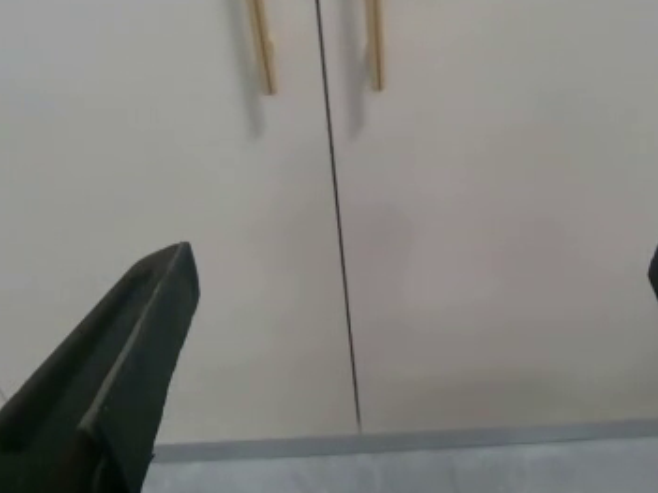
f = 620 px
> distance camera the surface at (606, 21)
428 mm.
> distance camera the surface at (49, 265)
583 mm.
> distance camera the surface at (640, 456)
780 mm.
> distance camera the surface at (317, 259)
564 mm.
